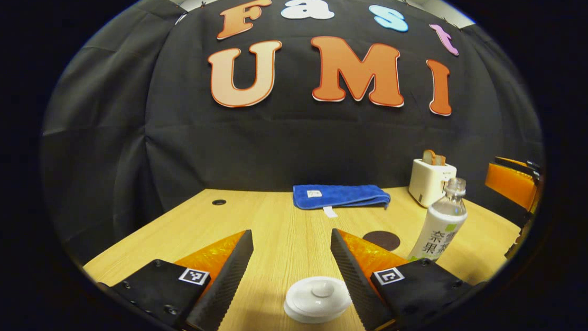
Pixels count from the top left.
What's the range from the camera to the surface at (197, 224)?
16.0 in
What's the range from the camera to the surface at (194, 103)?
22.8 in
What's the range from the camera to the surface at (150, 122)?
21.0 in
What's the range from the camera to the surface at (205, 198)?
24.1 in
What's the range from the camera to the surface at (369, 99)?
21.3 in
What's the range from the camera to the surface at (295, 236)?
15.6 in
